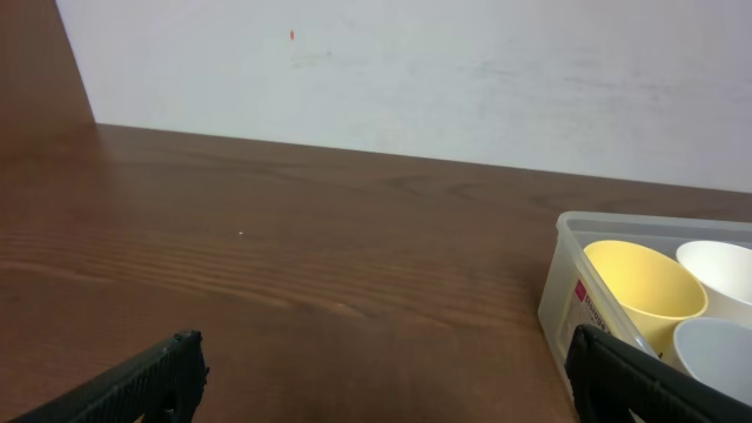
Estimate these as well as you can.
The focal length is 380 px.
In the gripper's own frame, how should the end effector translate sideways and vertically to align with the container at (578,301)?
Go 5.2 in to the right and 3.6 in down.

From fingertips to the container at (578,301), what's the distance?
It measures 8.0 in.

